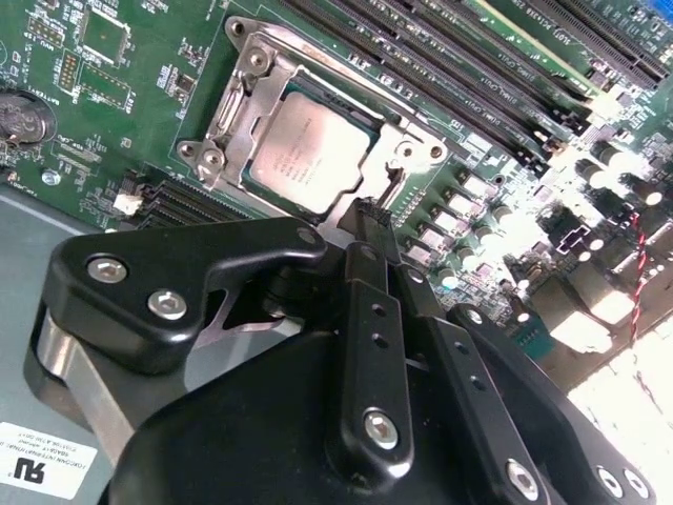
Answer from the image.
The surface at (431, 22) lies at a distance from the surface at (304, 94) of about 2.1 inches.
The surface at (431, 22) sits 6.0 inches from the camera.
The depth of the surface at (603, 359) exceeds that of the surface at (96, 404) by 5.0 inches.
The surface at (96, 359) has a depth from the camera of 2.7 inches.
The distance from the camera to the surface at (392, 441) is 2.5 inches.
Along the camera's viewing axis, the surface at (304, 94) is 6.5 inches out.
